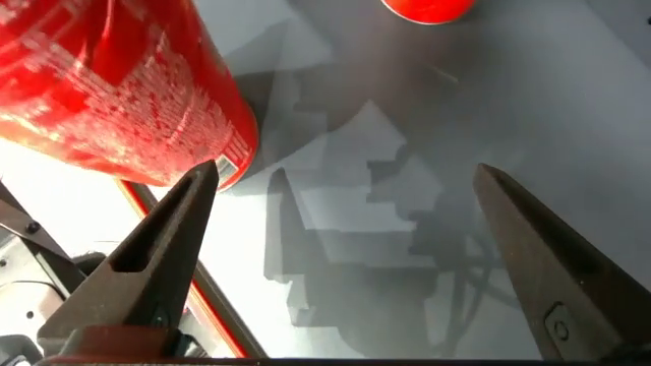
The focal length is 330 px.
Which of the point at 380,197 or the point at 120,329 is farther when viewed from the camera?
the point at 380,197

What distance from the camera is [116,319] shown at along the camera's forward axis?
64 mm

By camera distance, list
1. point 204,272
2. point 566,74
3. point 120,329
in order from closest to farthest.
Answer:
point 120,329 → point 204,272 → point 566,74

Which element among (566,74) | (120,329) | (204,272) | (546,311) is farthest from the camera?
(566,74)

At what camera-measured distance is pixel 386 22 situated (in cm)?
23.8

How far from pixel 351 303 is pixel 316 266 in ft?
0.10

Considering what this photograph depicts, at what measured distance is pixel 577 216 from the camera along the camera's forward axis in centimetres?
21.8

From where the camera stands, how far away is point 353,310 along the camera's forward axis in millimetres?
194

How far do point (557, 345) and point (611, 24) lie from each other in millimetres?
261

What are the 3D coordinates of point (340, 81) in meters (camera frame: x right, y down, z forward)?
(0.011, -0.068, 0.225)

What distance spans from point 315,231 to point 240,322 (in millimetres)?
67

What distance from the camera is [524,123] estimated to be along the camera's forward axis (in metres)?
0.23

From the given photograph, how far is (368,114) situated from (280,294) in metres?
0.13

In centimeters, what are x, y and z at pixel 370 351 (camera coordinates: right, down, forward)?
(2.7, 9.8, 19.2)

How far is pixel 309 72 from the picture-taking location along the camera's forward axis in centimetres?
22.4

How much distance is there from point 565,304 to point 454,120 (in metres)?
0.17

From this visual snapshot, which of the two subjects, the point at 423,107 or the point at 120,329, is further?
the point at 423,107

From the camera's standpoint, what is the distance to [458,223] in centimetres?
21.0

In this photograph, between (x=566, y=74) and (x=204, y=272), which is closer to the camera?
(x=204, y=272)

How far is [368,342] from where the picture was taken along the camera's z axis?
0.626 ft

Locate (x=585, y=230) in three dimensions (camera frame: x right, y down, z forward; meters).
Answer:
(0.171, 0.032, 0.216)

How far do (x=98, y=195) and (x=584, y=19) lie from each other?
357 millimetres

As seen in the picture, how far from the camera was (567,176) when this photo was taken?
223 mm
